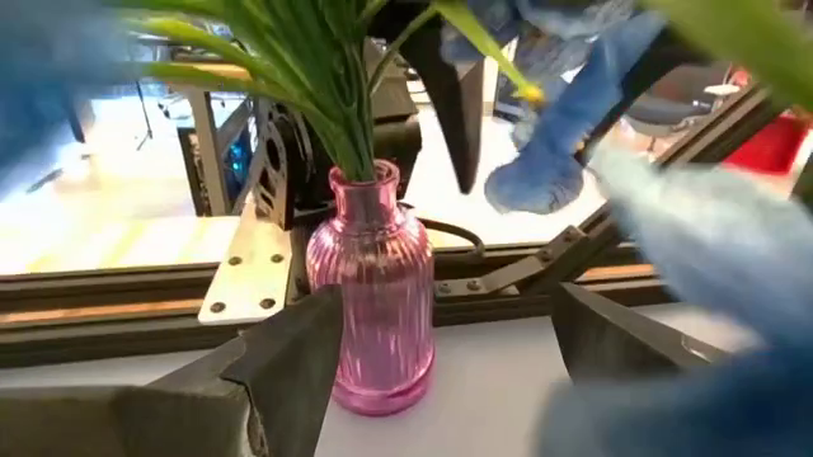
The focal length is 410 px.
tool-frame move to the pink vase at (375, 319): left 2.7 centimeters, then down 5.0 centimeters, then forward 7.4 centimeters
